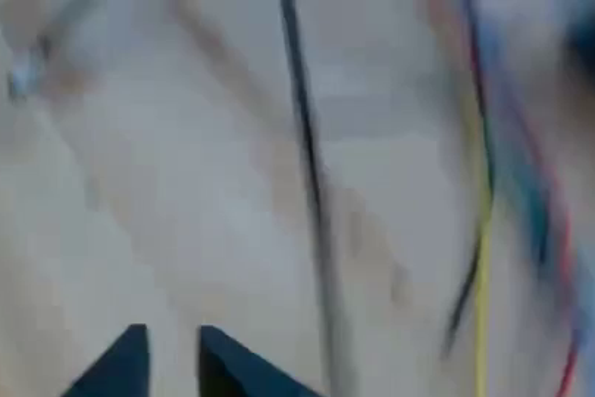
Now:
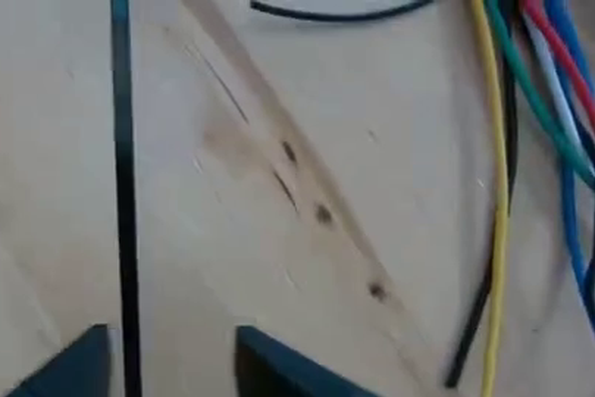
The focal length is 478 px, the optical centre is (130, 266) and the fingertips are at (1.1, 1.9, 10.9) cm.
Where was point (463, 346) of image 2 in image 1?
[458, 310]
